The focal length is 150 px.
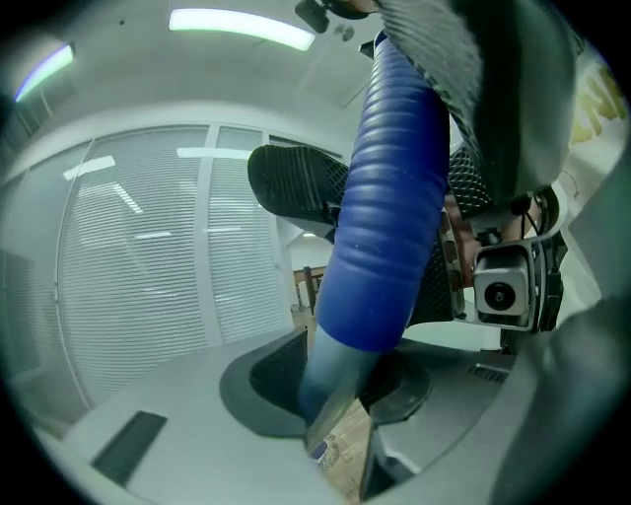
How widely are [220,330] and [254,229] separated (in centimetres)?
67.1

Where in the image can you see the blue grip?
(385,217)

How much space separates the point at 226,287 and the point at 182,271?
272 mm

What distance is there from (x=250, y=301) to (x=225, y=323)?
0.658 ft

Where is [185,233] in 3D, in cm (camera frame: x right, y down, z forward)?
(-80.1, -11.2, 71.1)

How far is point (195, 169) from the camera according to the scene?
2.579 feet

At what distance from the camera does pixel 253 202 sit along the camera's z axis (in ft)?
3.215

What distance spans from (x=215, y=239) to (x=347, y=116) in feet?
9.019

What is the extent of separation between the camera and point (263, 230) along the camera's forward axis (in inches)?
38.63

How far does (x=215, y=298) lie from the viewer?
2.416ft

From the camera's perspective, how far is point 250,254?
0.905 m

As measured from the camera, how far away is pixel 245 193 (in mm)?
956

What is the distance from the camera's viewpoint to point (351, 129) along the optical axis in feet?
6.318

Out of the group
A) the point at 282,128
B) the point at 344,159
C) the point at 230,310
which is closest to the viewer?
the point at 230,310

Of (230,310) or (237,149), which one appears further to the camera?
(237,149)

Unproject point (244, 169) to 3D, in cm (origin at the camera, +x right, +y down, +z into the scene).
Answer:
(-57.8, -63.5, 98.1)

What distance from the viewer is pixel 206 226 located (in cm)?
78.3

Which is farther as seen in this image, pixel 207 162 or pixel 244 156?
pixel 244 156
